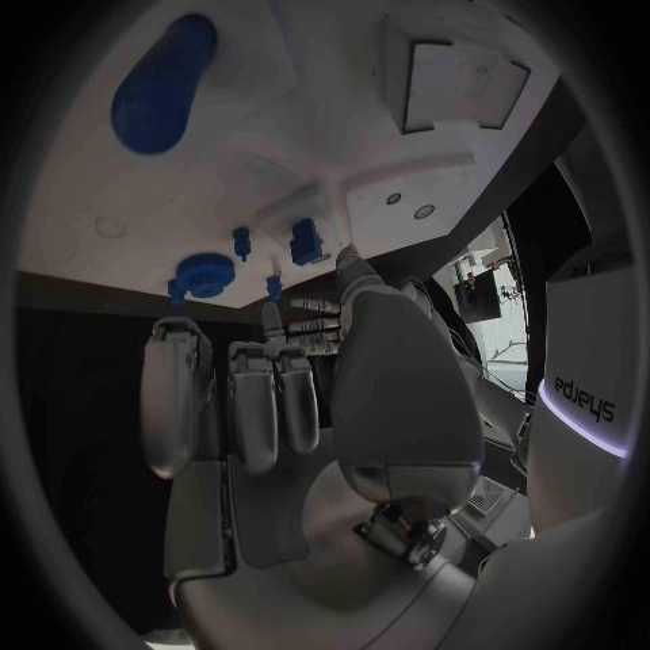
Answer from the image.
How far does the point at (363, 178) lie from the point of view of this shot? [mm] ~113 mm
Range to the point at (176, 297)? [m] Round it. ~0.16 m
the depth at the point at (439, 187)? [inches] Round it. ~5 in
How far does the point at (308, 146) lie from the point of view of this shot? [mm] ~83 mm
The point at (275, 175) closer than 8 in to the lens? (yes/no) yes
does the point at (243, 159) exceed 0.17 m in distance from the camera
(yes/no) no
